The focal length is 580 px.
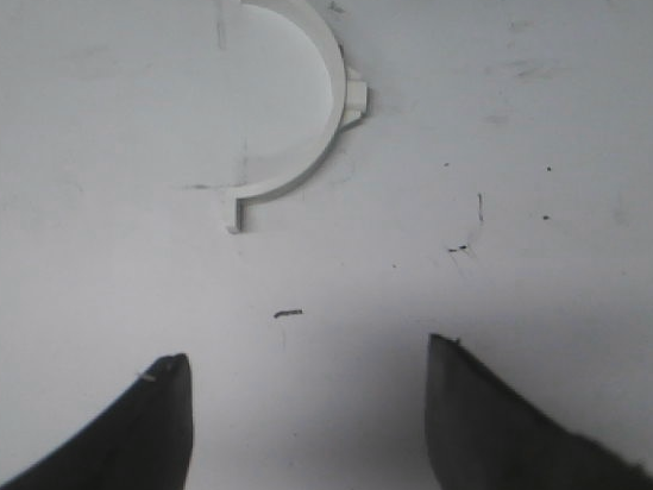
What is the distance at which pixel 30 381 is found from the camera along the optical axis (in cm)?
29.9

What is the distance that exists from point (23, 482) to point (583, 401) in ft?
0.977

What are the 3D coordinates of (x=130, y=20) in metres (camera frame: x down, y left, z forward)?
(-0.127, 0.111, 0.327)

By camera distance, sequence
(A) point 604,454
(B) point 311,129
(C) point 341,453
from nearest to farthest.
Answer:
1. (A) point 604,454
2. (C) point 341,453
3. (B) point 311,129

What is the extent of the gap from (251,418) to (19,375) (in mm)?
121

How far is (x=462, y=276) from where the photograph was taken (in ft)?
1.039

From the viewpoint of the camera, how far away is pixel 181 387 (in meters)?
0.103

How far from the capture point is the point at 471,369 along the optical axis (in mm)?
102

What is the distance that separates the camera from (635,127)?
33.3 cm

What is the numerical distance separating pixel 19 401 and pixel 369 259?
195mm

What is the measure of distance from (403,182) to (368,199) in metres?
0.022

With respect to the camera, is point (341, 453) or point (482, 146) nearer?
point (341, 453)

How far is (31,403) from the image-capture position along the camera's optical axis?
29.7 cm

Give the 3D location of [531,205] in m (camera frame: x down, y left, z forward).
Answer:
(-0.022, -0.111, 0.324)

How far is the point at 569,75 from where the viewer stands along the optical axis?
0.335 m

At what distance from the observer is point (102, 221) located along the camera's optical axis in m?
0.311

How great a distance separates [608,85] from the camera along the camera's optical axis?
33.5 centimetres

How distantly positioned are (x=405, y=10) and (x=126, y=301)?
0.224 metres

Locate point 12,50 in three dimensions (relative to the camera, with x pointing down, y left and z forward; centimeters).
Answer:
(-10.9, 17.5, 32.1)

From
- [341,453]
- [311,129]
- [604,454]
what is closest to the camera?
[604,454]

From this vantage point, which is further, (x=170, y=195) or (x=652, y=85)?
(x=652, y=85)

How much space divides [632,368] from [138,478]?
0.299 metres
